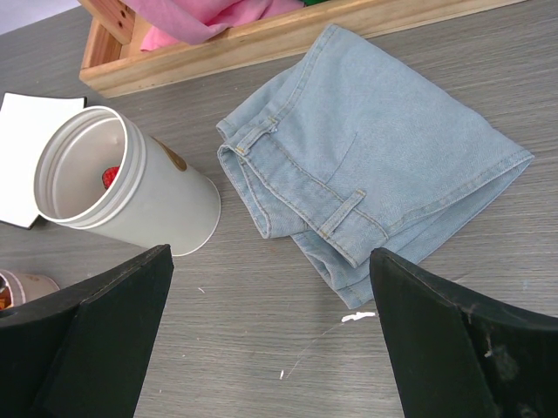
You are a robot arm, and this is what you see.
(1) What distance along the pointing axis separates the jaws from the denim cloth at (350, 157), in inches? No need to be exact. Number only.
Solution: 7
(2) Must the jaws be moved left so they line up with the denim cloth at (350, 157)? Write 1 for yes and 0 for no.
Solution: 0
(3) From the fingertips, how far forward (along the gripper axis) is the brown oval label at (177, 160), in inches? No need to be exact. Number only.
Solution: 7
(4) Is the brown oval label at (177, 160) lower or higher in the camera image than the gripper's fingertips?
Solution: higher
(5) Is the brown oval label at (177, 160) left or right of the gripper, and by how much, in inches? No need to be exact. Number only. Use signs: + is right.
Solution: -4
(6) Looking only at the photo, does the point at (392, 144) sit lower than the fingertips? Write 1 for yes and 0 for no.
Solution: 0
